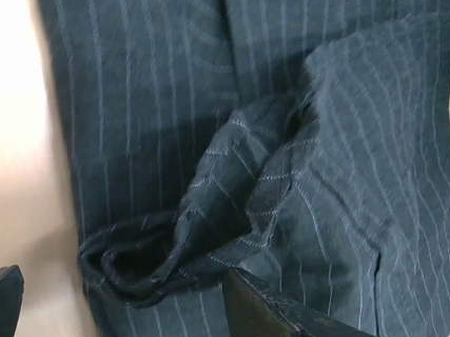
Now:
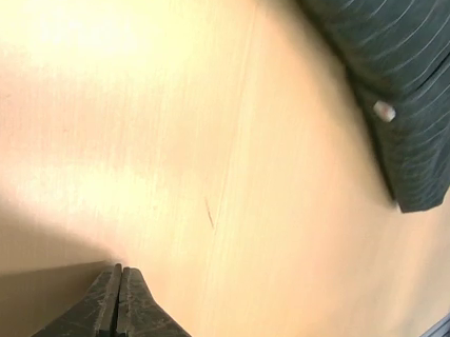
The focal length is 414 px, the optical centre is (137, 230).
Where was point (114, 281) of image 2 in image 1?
on the gripper
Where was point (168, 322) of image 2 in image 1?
on the gripper
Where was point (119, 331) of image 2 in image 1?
on the gripper
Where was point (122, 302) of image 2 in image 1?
on the gripper
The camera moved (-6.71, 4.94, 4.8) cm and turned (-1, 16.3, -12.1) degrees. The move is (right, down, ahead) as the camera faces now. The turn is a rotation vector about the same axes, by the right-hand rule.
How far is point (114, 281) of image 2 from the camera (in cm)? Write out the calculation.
Match in image 1: it moves with the camera, so can't triangulate
Estimated depth ≈ 12.7 cm
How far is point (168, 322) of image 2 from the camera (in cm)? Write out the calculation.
Match in image 1: it moves with the camera, so can't triangulate
Estimated depth ≈ 9.2 cm
